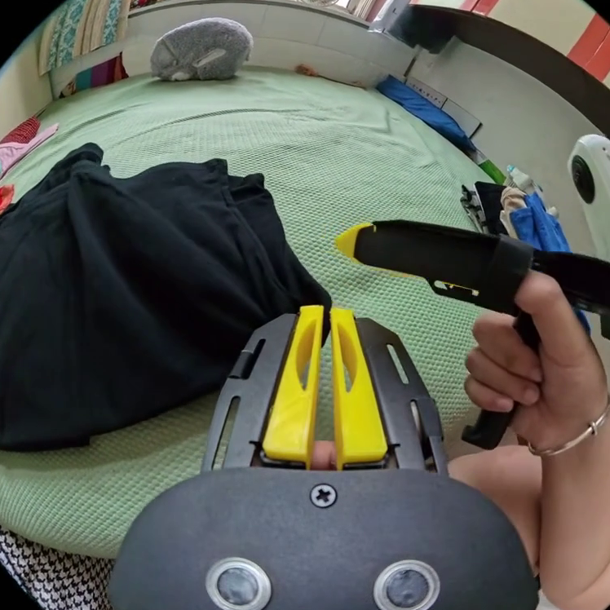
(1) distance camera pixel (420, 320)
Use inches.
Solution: Its depth is about 11.1 in.
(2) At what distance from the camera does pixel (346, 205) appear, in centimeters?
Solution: Roughly 34.9 cm.
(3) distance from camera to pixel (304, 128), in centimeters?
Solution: I'd estimate 46.4 cm.
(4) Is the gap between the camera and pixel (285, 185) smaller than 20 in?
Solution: yes
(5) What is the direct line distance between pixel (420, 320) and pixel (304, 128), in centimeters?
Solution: 50.7 cm
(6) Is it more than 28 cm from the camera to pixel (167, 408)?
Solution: no
